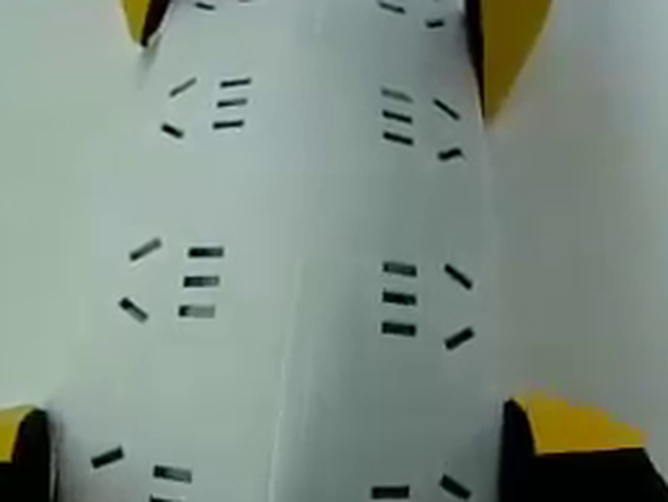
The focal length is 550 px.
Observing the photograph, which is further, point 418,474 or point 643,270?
point 643,270

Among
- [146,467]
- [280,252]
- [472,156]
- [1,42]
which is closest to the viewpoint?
[146,467]

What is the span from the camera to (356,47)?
0.137 metres

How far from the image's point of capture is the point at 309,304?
0.109 m

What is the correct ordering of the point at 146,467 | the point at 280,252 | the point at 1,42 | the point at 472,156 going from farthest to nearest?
the point at 1,42 > the point at 472,156 > the point at 280,252 > the point at 146,467

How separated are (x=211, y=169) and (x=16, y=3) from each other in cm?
13.6

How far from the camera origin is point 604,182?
0.164 meters

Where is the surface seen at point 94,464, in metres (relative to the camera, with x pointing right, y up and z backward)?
(-0.043, -0.042, -0.091)

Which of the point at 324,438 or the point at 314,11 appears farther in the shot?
the point at 314,11

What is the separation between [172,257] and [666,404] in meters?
0.142

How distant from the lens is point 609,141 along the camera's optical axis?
0.561 ft

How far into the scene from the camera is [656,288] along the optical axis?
0.494 ft

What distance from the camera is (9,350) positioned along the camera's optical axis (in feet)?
0.411

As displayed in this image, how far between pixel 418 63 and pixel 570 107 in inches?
2.74

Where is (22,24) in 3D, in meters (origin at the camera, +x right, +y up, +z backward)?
(-0.117, 0.083, -0.170)

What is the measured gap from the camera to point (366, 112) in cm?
13.0

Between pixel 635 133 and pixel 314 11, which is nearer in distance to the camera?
pixel 314 11

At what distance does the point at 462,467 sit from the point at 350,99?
0.285ft

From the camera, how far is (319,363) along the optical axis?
0.104 meters

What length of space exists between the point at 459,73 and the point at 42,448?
13.8 cm

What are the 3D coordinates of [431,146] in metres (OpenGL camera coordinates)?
(0.024, 0.025, -0.131)

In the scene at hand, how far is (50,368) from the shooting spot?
0.410 feet

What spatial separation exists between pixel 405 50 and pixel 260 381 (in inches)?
3.72
